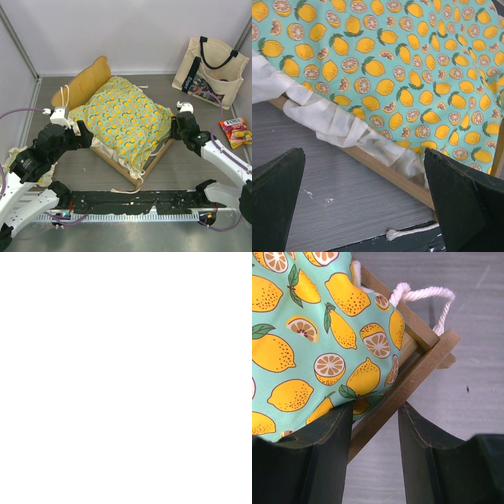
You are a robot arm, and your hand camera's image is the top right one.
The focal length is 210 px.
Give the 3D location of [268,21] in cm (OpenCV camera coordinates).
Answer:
(-12.2, -11.7, 22.3)

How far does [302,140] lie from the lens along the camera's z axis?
359mm

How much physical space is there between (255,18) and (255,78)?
0.07 meters

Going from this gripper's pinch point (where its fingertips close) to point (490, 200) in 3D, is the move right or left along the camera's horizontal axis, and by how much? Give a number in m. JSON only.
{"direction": "right", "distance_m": 0.049}

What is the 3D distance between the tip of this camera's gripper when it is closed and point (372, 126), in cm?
12.0

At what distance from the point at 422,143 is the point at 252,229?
23.3cm

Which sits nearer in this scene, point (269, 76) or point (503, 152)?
point (269, 76)

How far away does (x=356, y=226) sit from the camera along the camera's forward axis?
368 millimetres

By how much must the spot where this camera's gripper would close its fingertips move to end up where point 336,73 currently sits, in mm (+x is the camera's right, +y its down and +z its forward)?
(-39, -82, 94)

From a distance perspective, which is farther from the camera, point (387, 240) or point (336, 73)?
point (387, 240)

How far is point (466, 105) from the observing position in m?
0.30

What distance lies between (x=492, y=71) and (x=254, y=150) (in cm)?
41.3

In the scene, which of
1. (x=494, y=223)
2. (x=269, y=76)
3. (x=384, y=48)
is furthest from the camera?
(x=384, y=48)

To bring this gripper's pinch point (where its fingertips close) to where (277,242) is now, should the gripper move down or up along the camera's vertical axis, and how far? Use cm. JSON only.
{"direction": "down", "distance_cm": 3.9}

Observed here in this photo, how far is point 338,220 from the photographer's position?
0.36m

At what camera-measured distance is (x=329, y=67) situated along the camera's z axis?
0.24 meters

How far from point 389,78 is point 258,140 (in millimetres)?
242

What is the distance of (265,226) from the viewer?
88 mm

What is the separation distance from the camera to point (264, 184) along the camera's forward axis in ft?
0.28

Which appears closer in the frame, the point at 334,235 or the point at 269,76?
the point at 269,76

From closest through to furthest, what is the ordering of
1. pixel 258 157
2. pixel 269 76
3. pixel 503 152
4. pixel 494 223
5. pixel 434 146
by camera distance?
1. pixel 494 223
2. pixel 269 76
3. pixel 434 146
4. pixel 258 157
5. pixel 503 152

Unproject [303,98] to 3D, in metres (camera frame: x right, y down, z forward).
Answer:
(-0.089, -0.033, 0.242)

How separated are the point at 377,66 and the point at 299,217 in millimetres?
276

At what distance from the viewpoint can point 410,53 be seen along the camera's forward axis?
0.28 meters

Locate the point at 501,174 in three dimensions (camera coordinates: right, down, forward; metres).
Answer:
(0.299, 0.116, 0.507)

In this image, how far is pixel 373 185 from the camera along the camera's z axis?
391 mm

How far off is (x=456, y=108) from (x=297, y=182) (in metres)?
0.24
